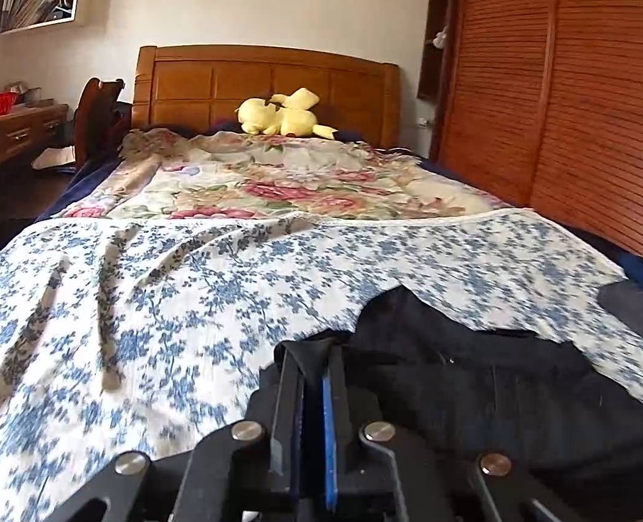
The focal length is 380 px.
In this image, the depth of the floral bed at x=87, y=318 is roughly 42.9cm.
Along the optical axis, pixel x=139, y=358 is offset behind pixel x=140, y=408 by 7.1cm.
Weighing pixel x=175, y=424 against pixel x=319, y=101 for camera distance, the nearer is pixel x=175, y=424.
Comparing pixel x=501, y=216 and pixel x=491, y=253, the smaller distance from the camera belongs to pixel x=491, y=253.
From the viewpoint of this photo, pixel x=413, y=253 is 77.1cm away.
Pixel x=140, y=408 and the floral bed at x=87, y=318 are 18.7cm apart.
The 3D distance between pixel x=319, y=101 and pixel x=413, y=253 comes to 139.2cm.
